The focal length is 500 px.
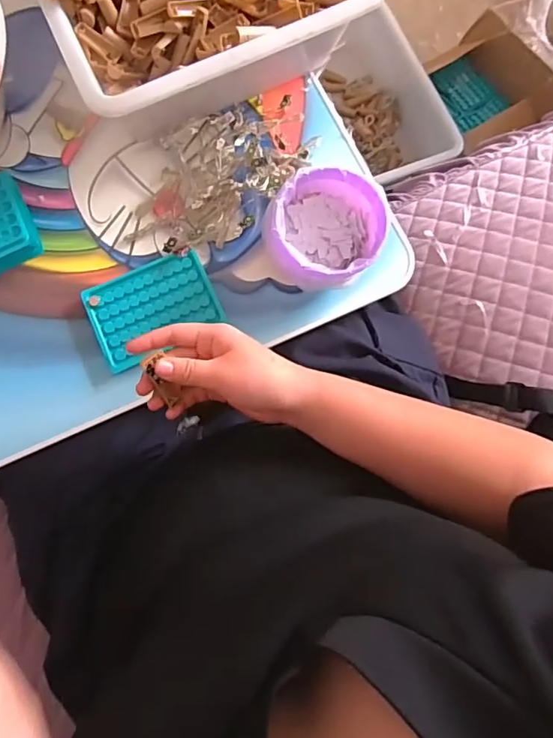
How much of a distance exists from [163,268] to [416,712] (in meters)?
0.424

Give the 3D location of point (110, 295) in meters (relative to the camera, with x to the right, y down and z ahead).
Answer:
(-0.180, -0.082, 0.516)

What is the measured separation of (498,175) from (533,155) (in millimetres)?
55

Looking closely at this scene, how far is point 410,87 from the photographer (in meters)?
0.896

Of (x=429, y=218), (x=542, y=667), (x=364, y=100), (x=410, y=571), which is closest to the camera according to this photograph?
(x=542, y=667)

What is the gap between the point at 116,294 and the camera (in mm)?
518

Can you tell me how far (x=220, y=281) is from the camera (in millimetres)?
537

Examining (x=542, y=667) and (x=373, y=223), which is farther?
(x=373, y=223)

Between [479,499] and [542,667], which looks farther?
[479,499]

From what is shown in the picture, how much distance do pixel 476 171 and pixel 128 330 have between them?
0.502m

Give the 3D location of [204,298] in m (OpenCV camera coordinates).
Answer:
(-0.079, -0.079, 0.528)

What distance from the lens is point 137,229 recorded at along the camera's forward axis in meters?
0.531

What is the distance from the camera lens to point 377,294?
564 mm

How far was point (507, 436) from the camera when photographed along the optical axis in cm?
41.8

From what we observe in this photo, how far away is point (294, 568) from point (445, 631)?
0.092 meters

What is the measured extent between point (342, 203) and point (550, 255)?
292mm

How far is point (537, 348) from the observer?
635 millimetres

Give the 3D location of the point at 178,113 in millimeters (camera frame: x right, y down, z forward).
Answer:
(-113, -295, 525)

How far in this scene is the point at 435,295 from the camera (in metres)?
0.645

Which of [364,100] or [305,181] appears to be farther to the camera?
[364,100]

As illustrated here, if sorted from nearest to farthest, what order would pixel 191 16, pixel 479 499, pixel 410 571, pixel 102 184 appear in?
1. pixel 410 571
2. pixel 479 499
3. pixel 191 16
4. pixel 102 184

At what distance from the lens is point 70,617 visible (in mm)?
469

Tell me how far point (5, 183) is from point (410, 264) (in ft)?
1.481
